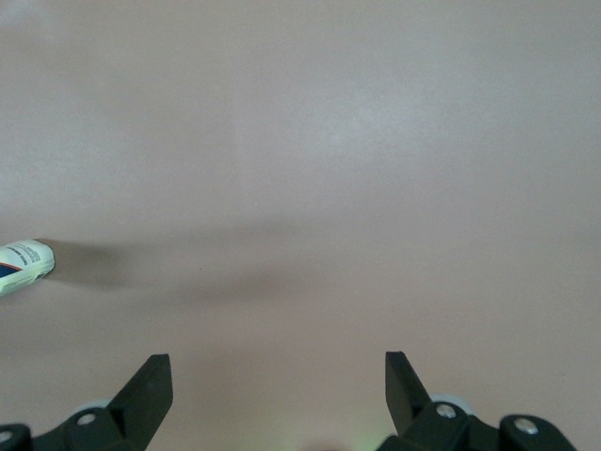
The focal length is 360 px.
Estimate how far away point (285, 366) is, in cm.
67.0
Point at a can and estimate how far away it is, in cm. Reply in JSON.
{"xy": [28, 258], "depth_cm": 58.0}
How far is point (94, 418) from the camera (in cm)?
10.4
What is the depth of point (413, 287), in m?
0.642
